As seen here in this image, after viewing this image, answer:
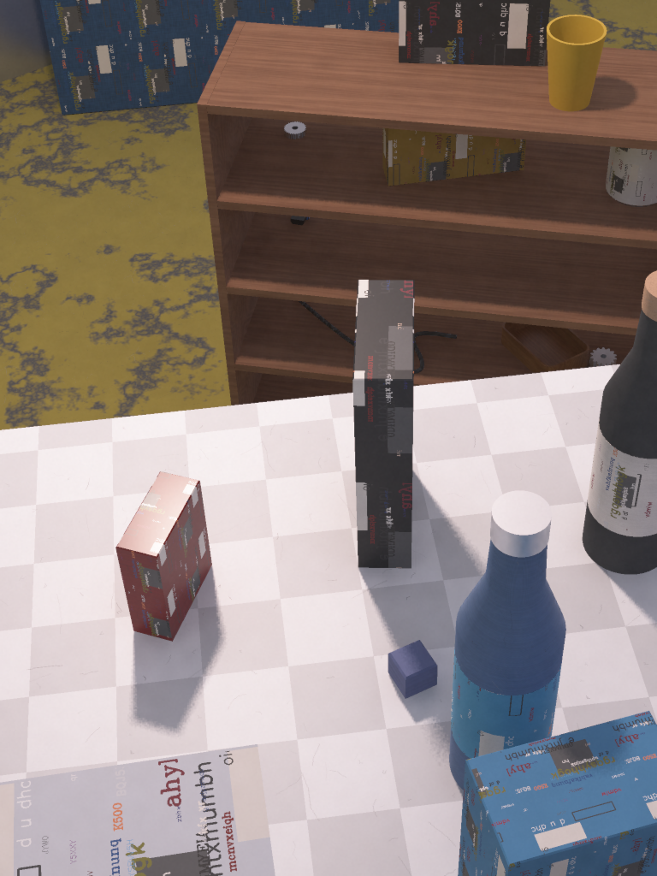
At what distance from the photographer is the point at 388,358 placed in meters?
0.868

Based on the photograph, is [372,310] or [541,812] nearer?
[541,812]

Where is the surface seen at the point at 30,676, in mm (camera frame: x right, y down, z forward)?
(-196, 157, 929)

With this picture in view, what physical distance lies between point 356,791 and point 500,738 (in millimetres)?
110

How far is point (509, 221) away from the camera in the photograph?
5.484ft

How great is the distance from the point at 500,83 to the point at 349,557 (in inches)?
32.80

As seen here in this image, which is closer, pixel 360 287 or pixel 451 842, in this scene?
pixel 451 842

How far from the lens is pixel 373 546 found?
3.170 feet

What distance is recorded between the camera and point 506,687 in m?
0.765

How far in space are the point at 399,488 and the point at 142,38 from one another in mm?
2058

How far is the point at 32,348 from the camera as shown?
2370 millimetres

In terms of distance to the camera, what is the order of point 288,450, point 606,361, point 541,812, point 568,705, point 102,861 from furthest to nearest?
point 606,361
point 288,450
point 568,705
point 102,861
point 541,812

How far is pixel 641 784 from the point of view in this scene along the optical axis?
2.240 feet

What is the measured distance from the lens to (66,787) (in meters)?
0.869

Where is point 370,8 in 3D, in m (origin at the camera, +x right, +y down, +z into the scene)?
(0.083, -0.844, 2.782)

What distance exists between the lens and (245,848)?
83.6 cm

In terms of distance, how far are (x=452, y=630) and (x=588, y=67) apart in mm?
830
